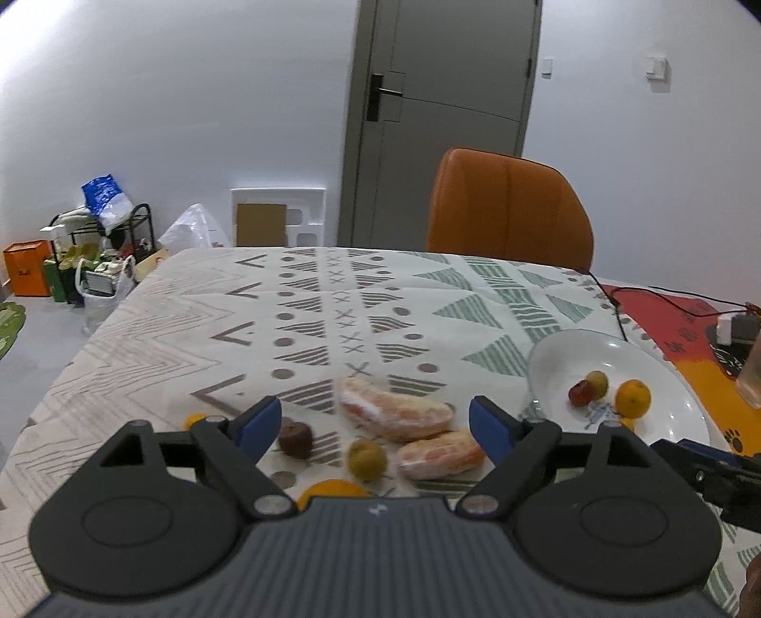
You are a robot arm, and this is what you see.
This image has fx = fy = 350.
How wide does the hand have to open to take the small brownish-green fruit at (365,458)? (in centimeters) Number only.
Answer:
2.5
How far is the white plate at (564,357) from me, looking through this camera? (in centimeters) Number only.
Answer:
30.8
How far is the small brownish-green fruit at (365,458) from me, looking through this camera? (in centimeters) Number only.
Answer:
20.7
